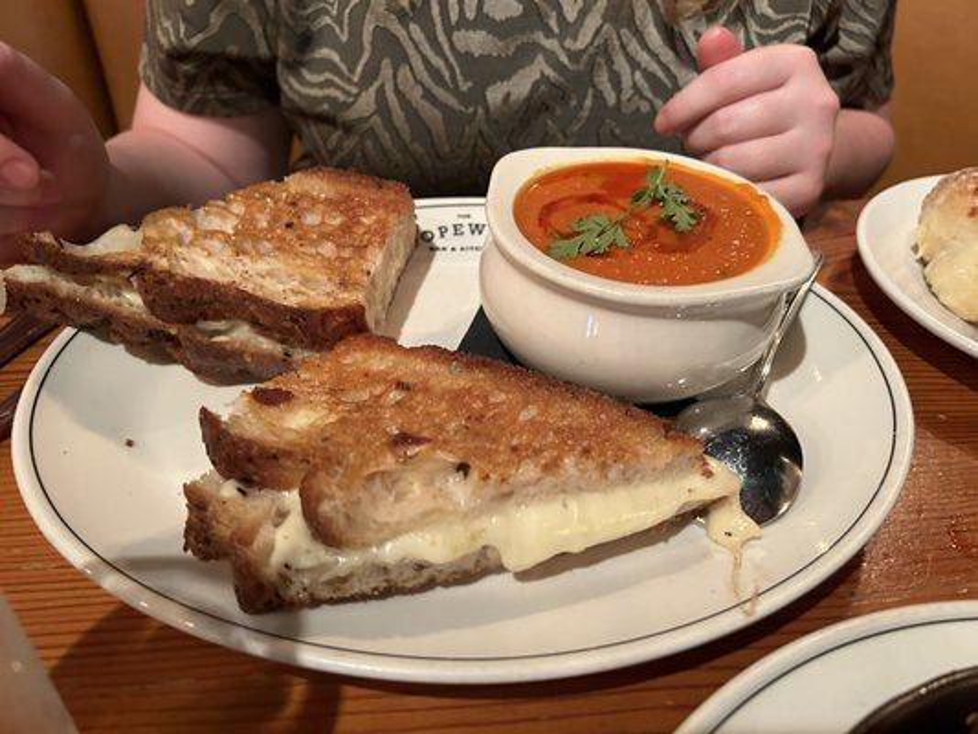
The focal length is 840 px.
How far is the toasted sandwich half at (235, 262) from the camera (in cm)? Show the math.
Edge pixels: (12, 308), (416, 213)
Real size ≈ 16.3 cm
Apparent size = √((416 - 12)² + (308 - 213)²) = 415 px
Depth = focal length · real size / apparent size = 840 · 16.3 / 415 = 33.0 cm
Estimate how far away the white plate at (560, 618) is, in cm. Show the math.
Edge pixels: (11, 427), (917, 427)
Real size ≈ 26.5 cm
Apparent size = 917 - 11 = 906 px
Depth = focal length · real size / apparent size = 840 · 26.5 / 906 = 24.6 cm
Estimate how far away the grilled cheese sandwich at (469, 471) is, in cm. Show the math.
Edge pixels: (184, 546), (733, 471)
Real size ≈ 16.0 cm
Apparent size = √((733 - 184)² + (546 - 471)²) = 554 px
Depth = focal length · real size / apparent size = 840 · 16.0 / 554 = 24.3 cm
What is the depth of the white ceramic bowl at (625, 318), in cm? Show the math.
Edge pixels: (478, 266), (814, 266)
Real size ≈ 11.2 cm
Apparent size = 814 - 478 = 336 px
Depth = focal length · real size / apparent size = 840 · 11.2 / 336 = 28.0 cm
